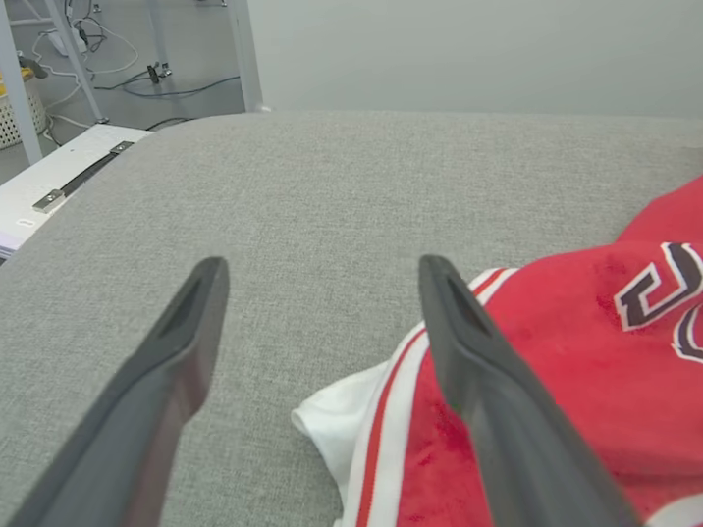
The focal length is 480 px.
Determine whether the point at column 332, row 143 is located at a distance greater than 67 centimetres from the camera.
No.
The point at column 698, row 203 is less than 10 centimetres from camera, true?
No.
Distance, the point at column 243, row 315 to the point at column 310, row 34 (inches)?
The distance is about 19.7 inches.
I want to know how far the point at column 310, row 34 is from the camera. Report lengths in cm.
Depth: 61.2 centimetres.
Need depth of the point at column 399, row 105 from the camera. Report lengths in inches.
It's roughly 25.9 inches from the lens.
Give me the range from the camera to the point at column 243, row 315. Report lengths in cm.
That's 23.4 centimetres.
